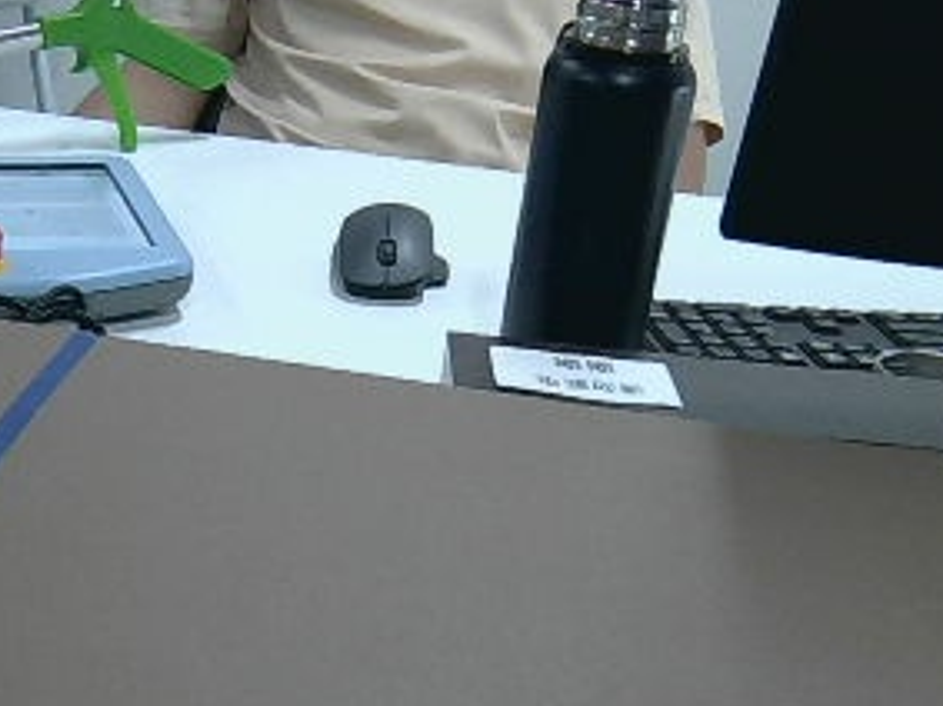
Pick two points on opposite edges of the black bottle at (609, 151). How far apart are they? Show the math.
Physical size ~ 6.6 cm
Edges: (535, 137), (675, 164)
Size in pixels = sqrt((675 - 535)**2 + (164 - 137)**2) = 143 px
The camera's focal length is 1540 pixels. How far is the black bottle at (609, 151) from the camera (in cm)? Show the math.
Depth = focal length * physical size / size in pixels = 1540 * 6.6 / 143 = 71.1 cm
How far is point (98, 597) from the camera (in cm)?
42.5
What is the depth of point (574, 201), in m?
0.72
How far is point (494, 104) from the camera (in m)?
1.37
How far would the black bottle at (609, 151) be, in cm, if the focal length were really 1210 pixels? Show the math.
Depth = focal length * physical size / size in pixels = 1210 * 6.6 / 143 = 55.8 cm
